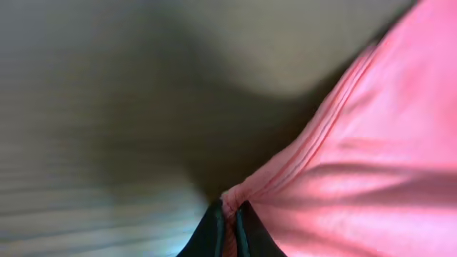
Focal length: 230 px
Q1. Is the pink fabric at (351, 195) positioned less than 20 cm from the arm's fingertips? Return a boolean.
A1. true

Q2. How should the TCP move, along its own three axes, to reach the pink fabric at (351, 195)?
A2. right: 8.9 cm, then down: 4.4 cm, then forward: 5.8 cm

